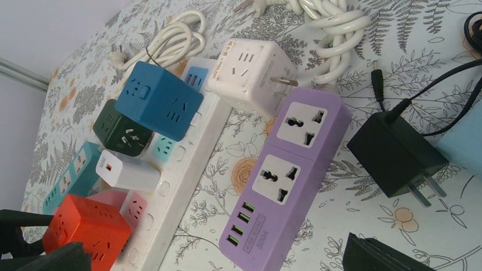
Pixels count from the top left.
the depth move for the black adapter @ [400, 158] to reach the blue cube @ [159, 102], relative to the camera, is farther
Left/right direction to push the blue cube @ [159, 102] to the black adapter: right.
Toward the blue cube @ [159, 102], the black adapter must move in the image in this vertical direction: up.
